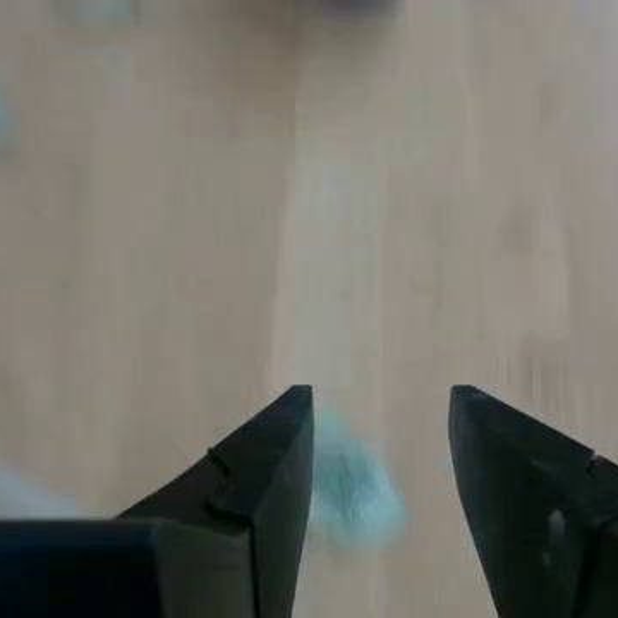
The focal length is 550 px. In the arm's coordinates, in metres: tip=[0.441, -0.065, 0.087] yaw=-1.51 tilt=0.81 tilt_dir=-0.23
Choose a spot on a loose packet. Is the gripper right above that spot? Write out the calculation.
Loose packet: at (354, 491)
Spot straight below the gripper: (285, 469)
Error right in the image ~ 0.024 m
Error up in the image ~ -0.006 m
Image right, in the arm's axes = (cos(yaw), sin(yaw)) = (cos(-1.51), sin(-1.51)) = (0.061, -0.998)
Image up, in the arm's axes = (-sin(yaw), cos(yaw)) = (0.998, 0.061)
Move = error right * image right + error up * image up = 0.024 * (0.061, -0.998) + (-0.006) * (0.998, 0.061) = (-0.005, -0.024) m
New position = tip + move = (0.441, -0.065) + (-0.005, -0.024) = (0.436, -0.089) m
Distance to move = sqrt((-0.005)**2 + (-0.024)**2) = 0.025 m
Lined up (within 0.02 m)? 0.025 >= 0.02, so no
